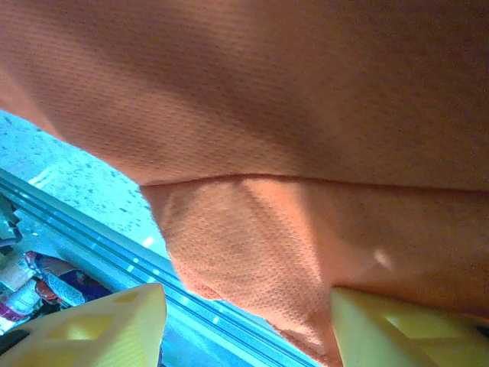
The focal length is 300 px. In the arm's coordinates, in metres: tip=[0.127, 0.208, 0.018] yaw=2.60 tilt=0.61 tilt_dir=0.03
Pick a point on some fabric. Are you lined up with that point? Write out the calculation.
Fabric: at (301, 141)
Going straight down, the gripper lands at: (250, 296)
Gap right in the image ≈ 0.005 m
Gap up in the image ≈ 0.053 m
Image right, in the arm's axes = (cos(yaw), sin(yaw)) = (cos(2.60), sin(2.60)) = (-0.857, 0.516)
Image up, in the arm's axes = (-sin(yaw), cos(yaw)) = (-0.516, -0.857)
Move = gap right × image right + gap up × image up = 0.005 × (-0.857, 0.516) + 0.053 × (-0.516, -0.857) = (-0.032, -0.043) m
New position = tip + move = (0.127, 0.208) + (-0.032, -0.043) = (0.095, 0.165) m
Distance to move = √((-0.032)² + (-0.043)²) = 0.054 m
Lined up (within 0.02 m)? 0.054 ≥ 0.02, so no
